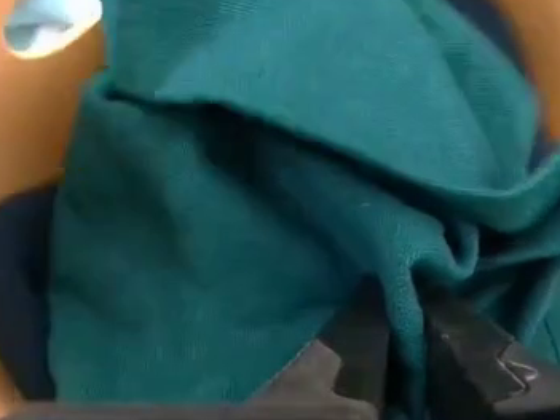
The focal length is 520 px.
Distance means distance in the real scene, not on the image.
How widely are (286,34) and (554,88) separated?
108 millimetres

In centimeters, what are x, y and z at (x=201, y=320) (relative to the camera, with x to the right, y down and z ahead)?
(-1.7, 2.5, 12.0)

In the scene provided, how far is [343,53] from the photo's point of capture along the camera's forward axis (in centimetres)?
10.9

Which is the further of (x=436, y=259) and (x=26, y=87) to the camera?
(x=26, y=87)

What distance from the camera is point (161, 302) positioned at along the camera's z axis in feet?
0.407

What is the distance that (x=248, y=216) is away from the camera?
11.6cm

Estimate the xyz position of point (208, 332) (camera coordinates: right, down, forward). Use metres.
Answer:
(-0.016, 0.028, 0.120)

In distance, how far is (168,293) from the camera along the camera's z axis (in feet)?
0.406

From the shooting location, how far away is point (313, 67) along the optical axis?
4.24 inches

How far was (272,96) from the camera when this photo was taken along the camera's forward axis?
4.16 inches

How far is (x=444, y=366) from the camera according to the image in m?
0.070

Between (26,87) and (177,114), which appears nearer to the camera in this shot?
(177,114)

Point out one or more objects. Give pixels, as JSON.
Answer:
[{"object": "green towel", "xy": [299, 166]}, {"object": "navy towel", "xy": [3, 288]}]

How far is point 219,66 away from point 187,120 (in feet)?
0.052

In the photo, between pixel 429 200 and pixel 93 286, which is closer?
pixel 429 200

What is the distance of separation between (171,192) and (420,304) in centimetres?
6.0

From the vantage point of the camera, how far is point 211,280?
0.119 metres
